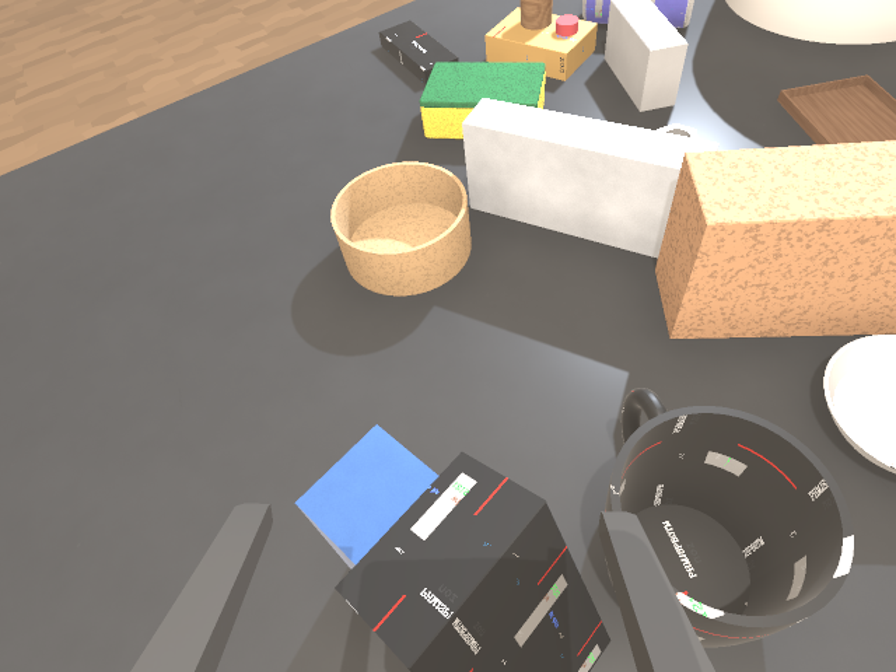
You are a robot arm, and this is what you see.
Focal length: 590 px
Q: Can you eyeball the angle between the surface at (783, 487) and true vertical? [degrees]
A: 3
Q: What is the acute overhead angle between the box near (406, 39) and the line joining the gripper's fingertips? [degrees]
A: 59
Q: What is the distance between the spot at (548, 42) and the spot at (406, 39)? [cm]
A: 15.9
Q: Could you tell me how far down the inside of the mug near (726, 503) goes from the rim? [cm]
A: 8.8
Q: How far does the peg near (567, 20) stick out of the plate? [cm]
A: 1.1
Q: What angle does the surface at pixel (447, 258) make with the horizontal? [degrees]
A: 90
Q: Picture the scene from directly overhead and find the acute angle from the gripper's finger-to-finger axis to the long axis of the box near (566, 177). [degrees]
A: 27
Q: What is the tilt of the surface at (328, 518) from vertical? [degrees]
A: 90
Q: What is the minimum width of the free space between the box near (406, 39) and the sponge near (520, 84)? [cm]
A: 3.1
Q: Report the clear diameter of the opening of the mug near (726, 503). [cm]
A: 8.2
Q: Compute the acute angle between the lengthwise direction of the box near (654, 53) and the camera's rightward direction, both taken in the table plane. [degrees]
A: 80
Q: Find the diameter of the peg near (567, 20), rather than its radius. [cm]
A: 2.2
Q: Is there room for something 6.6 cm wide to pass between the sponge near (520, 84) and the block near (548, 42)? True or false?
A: false
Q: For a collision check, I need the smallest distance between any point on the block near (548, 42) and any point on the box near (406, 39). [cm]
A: 3.3
